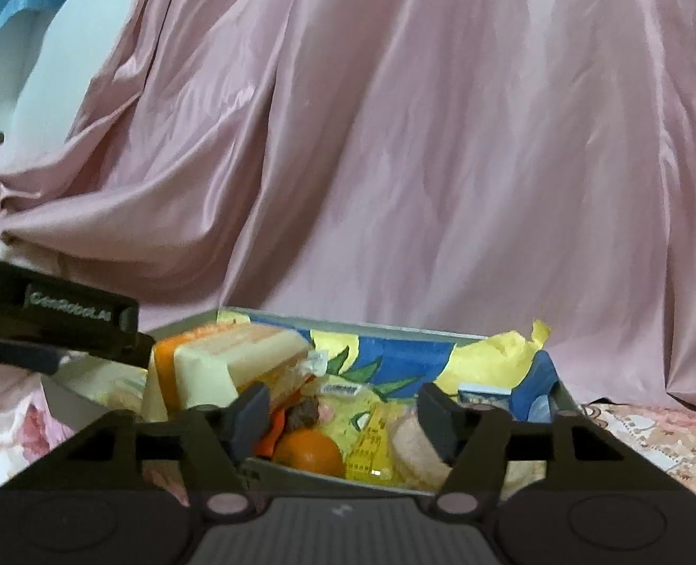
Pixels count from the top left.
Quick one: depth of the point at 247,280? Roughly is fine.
19in
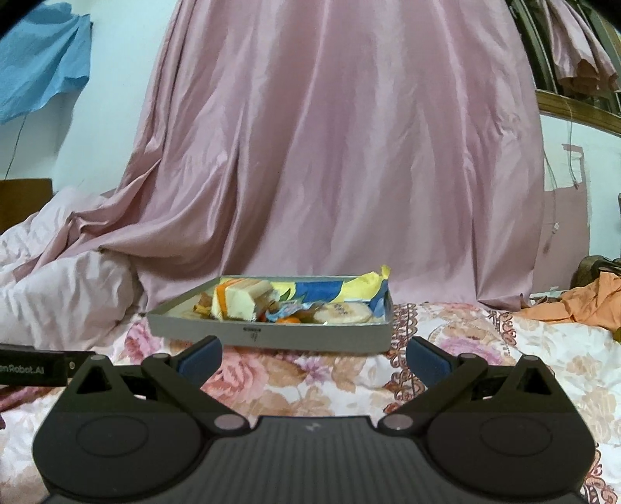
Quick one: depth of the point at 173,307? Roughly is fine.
18in
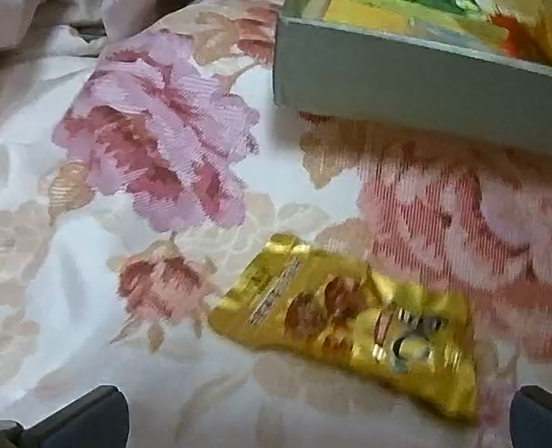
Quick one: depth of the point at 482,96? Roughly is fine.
8in
